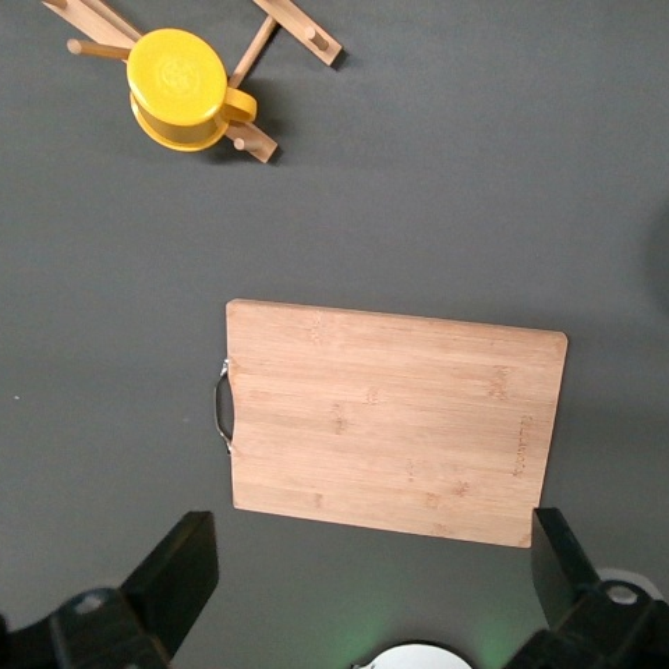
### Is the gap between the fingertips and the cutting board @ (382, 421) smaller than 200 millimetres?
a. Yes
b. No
b

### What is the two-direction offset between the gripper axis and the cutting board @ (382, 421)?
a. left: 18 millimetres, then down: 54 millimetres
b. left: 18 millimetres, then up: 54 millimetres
a

